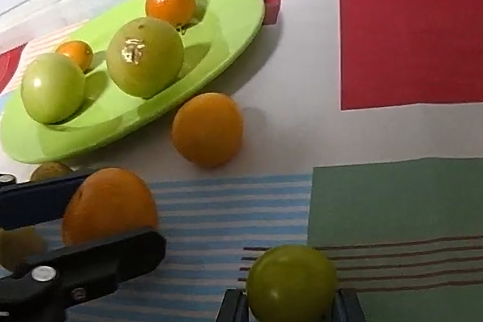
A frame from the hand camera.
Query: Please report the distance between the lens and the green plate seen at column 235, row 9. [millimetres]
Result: Close to 268 mm.
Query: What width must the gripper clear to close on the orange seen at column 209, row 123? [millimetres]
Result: 33 mm
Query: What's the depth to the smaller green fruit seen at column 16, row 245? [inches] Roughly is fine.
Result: I'd estimate 6 in.
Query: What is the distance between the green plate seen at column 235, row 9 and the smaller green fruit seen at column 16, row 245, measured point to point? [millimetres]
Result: It's about 214 mm.
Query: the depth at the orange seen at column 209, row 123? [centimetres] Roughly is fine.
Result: 17 cm from the camera.
